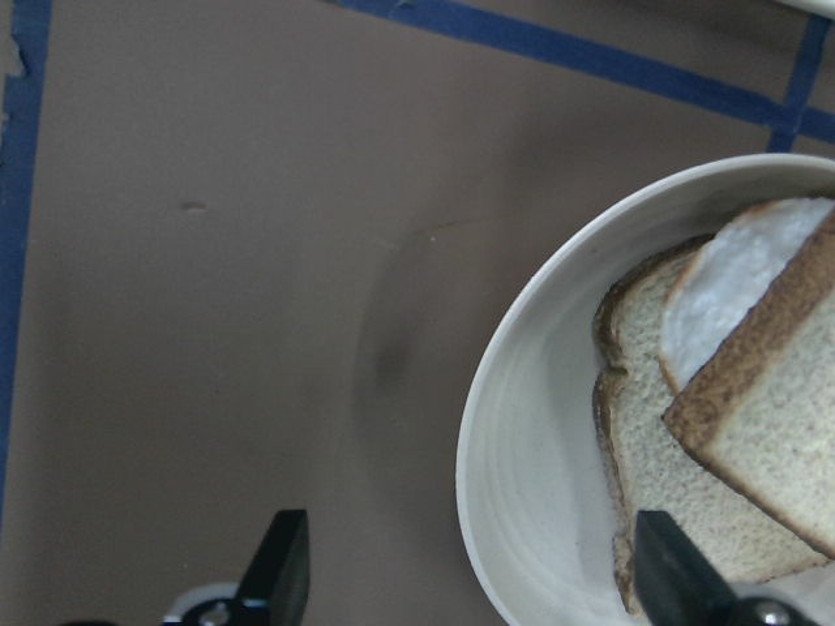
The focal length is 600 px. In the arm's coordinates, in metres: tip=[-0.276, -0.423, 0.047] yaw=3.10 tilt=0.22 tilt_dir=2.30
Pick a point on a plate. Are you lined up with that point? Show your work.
Plate: at (522, 457)
Spot straight below the gripper: (432, 439)
Offset right in the image ≈ 0.031 m
Offset up in the image ≈ -0.009 m
Image right, in the arm's axes = (cos(yaw), sin(yaw)) = (cos(3.10), sin(3.10)) = (-0.999, 0.042)
Image up, in the arm's axes = (-sin(yaw), cos(yaw)) = (-0.042, -0.999)
Move = offset right * image right + offset up * image up = 0.031 * (-0.999, 0.042) + (-0.009) * (-0.042, -0.999) = (-0.031, 0.010) m
New position = tip + move = (-0.276, -0.423) + (-0.031, 0.010) = (-0.307, -0.413) m
Length of the move = sqrt((-0.031)^2 + 0.010^2) = 0.033 m
Lined up (within 0.02 m)? 0.033 >= 0.02, so no
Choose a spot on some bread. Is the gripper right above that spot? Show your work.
Bread: at (771, 391)
Spot straight below the gripper: (432, 439)
Offset right in the image ≈ 0.090 m
Offset up in the image ≈ 0.030 m
Image right, in the arm's axes = (cos(yaw), sin(yaw)) = (cos(3.10), sin(3.10)) = (-0.999, 0.042)
Image up, in the arm's axes = (-sin(yaw), cos(yaw)) = (-0.042, -0.999)
Move = offset right * image right + offset up * image up = 0.090 * (-0.999, 0.042) + 0.030 * (-0.042, -0.999) = (-0.091, -0.026) m
New position = tip + move = (-0.276, -0.423) + (-0.091, -0.026) = (-0.367, -0.449) m
Length of the move = sqrt((-0.091)^2 + (-0.026)^2) = 0.095 m
Lined up (within 0.02 m)? 0.095 >= 0.02, so no
